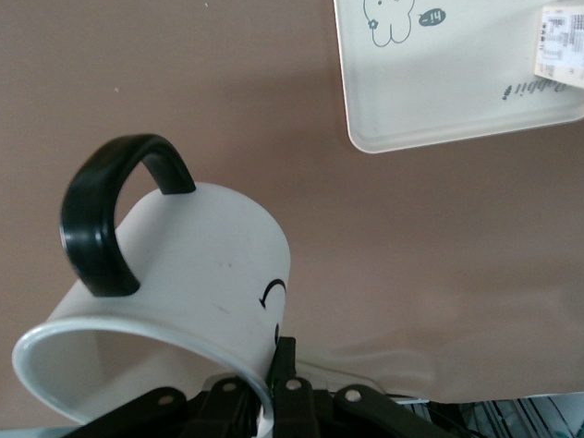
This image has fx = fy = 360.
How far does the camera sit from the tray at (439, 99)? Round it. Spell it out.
seventeen inches
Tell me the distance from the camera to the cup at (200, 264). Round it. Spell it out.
five inches
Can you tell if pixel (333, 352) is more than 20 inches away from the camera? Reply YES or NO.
YES
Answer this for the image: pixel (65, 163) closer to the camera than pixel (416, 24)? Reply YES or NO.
NO
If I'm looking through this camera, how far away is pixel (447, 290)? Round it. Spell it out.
twenty-three inches
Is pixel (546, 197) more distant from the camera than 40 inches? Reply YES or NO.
NO
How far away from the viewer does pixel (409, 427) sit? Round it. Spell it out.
four inches
